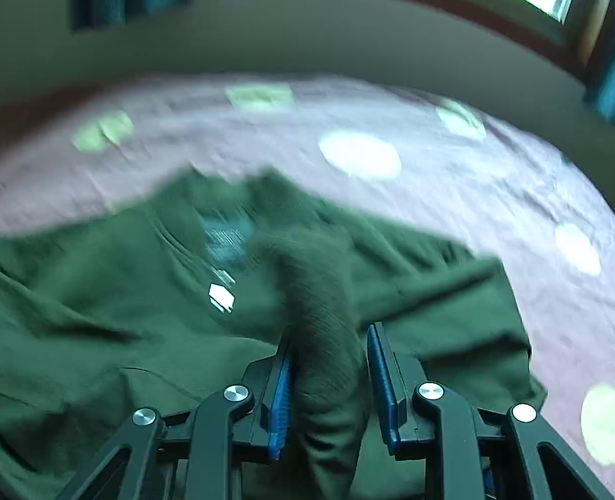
the spot at pixel <582, 151> depth beyond the collar at pixel <224, 232>: 0.526 meters.
the spot at pixel <485, 137> range from camera: 0.495 meters.
direct distance the collar at pixel <224, 232>–the spot at pixel <134, 264>: 0.088 meters.
lens-to-spot at pixel <445, 95> distance: 0.691 meters.
